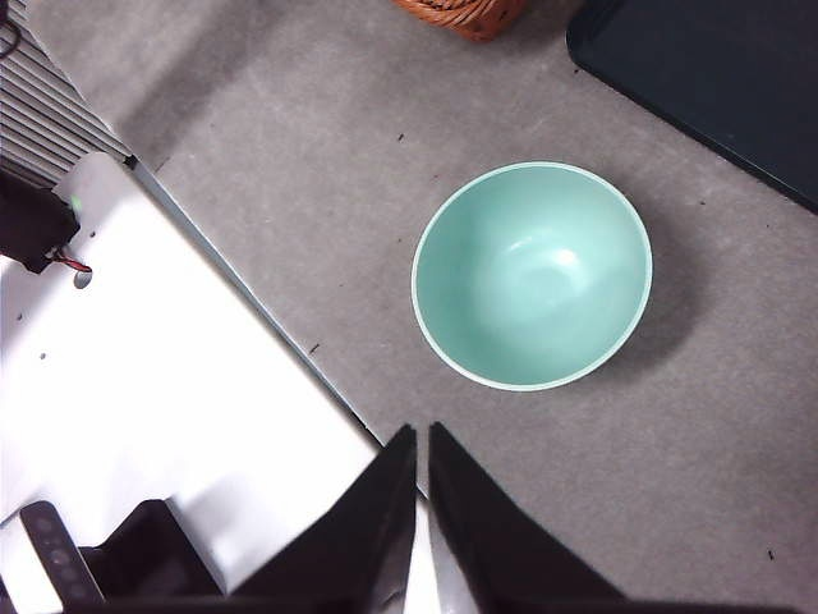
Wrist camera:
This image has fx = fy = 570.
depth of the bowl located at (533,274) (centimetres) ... 33.8
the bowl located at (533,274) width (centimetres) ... 11.8
